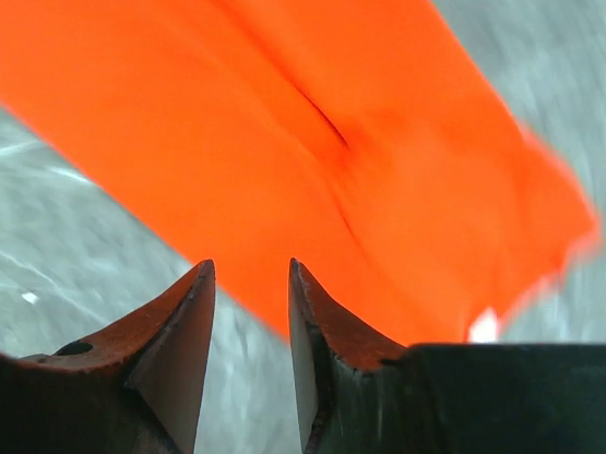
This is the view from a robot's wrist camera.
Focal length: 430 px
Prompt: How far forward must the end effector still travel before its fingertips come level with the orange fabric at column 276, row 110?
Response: 14.5 cm.

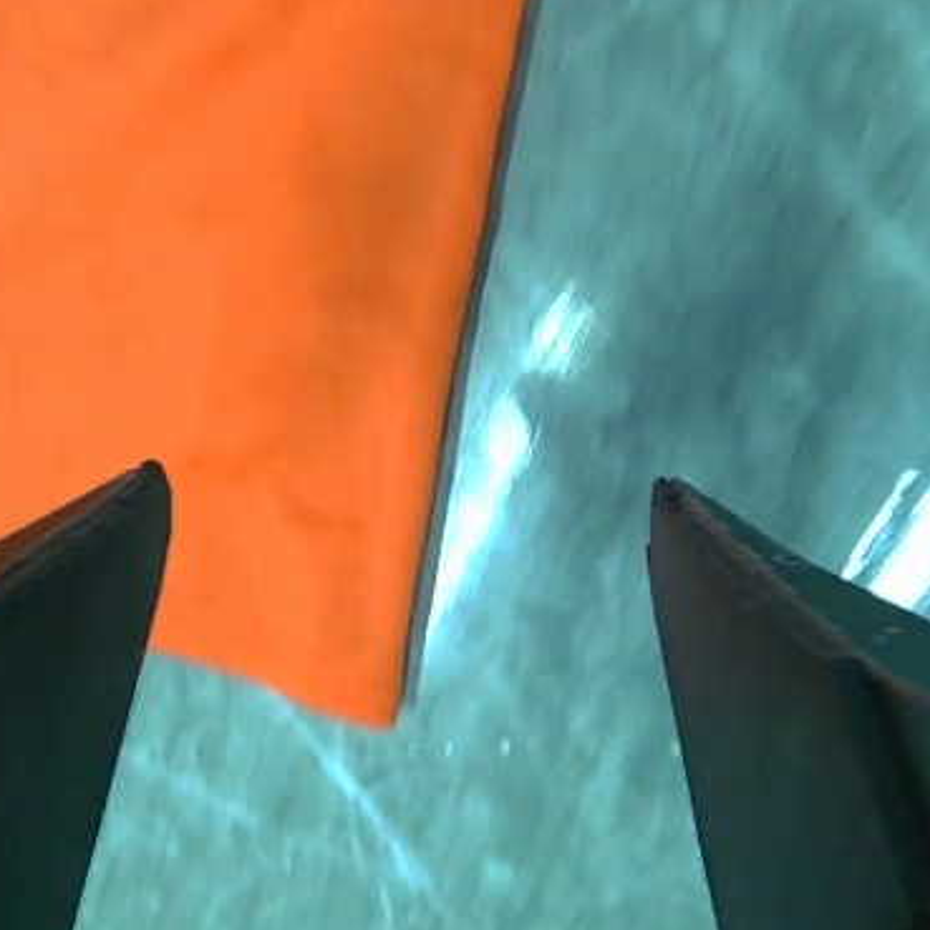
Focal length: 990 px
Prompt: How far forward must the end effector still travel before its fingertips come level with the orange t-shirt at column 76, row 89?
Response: 16.3 cm.

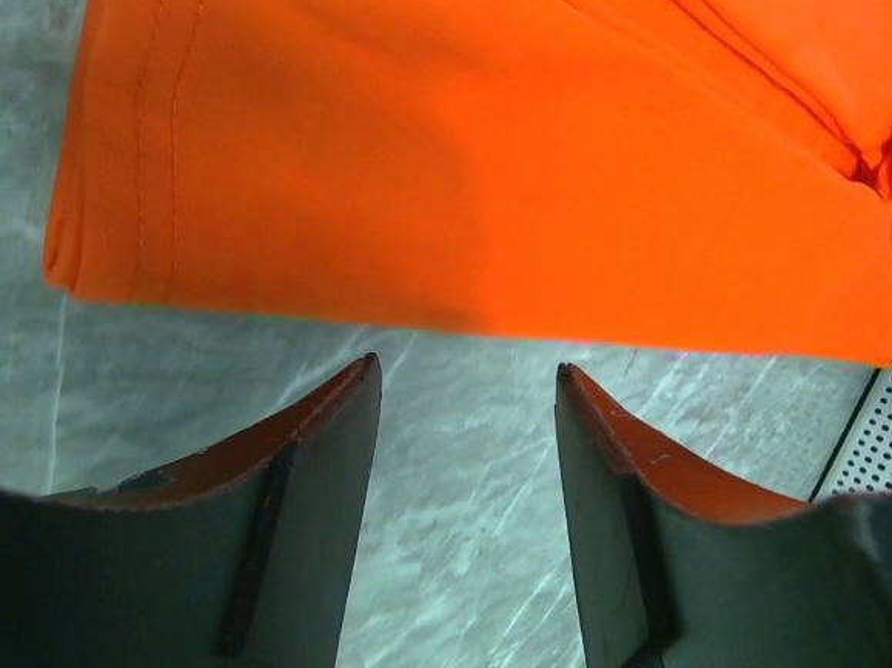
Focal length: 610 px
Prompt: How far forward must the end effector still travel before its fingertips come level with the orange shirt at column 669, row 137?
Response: 10.7 cm.

